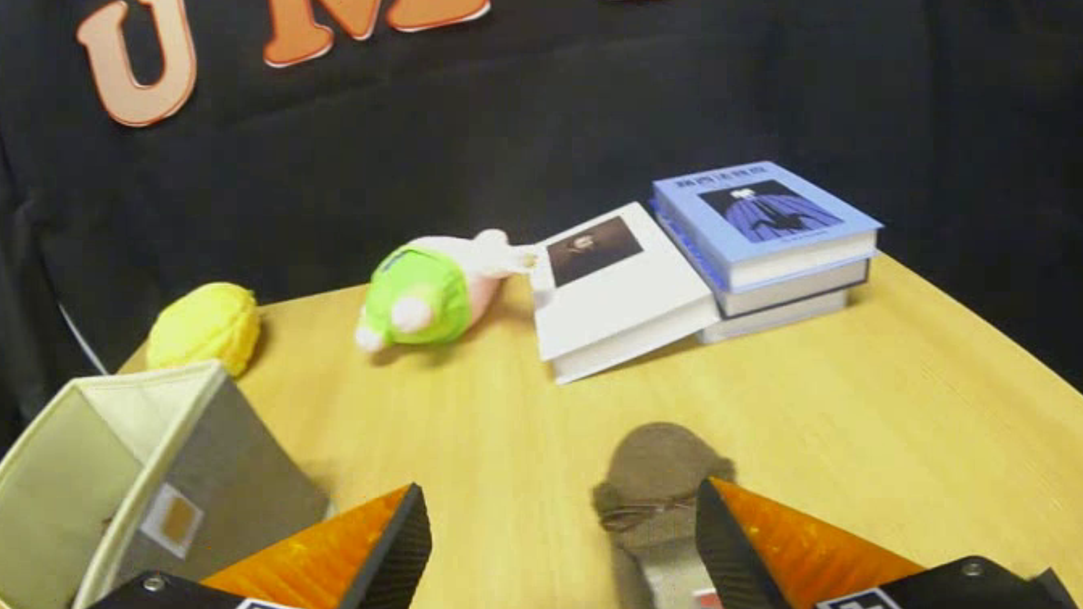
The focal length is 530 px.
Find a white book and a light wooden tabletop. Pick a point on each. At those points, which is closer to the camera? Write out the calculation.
White book: pixel (627, 294), depth ≈ 50.0 cm
Light wooden tabletop: pixel (514, 447), depth ≈ 41.1 cm
Compare the depths: 41.1 < 50.0
Closer: light wooden tabletop
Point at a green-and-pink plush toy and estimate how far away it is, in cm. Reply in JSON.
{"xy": [426, 294], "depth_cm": 50.6}
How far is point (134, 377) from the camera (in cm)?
29.1
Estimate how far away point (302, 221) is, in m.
0.818
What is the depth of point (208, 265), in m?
0.836
